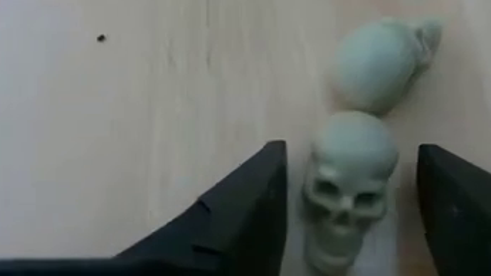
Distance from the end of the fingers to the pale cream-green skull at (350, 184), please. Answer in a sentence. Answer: Distance from the claw tips to the pale cream-green skull at (350, 184) is estimated at 1.4cm.
